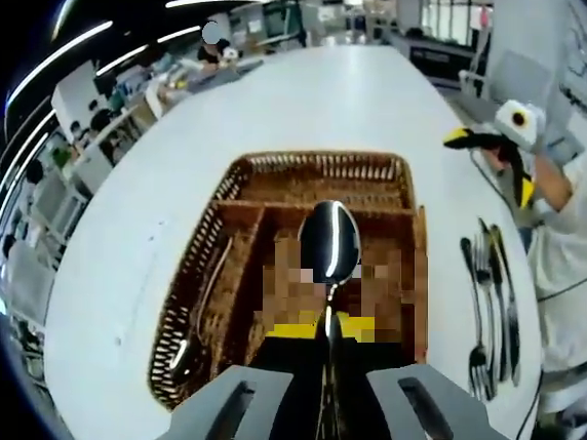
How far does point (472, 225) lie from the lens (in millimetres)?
221

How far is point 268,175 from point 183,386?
320mm

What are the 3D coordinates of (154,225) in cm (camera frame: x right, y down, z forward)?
(-26.7, 0.8, 35.4)

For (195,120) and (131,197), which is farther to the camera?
(195,120)

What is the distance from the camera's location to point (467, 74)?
854 mm

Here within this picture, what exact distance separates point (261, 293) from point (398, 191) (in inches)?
8.81

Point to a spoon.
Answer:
(331, 242)

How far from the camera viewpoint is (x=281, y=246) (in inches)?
10.31

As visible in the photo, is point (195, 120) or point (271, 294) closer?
point (271, 294)

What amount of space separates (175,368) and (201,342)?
0.158ft

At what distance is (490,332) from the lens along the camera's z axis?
0.455 ft

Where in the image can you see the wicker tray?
(238, 182)

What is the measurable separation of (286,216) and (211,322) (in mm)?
155

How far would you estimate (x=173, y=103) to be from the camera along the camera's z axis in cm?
103.0

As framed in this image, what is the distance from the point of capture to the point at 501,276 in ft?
0.551

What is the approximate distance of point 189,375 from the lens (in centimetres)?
17.2

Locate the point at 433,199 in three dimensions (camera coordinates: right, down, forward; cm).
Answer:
(19.5, -3.0, 26.0)

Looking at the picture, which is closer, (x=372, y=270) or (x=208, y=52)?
(x=372, y=270)

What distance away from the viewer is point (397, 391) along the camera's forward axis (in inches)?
1.72
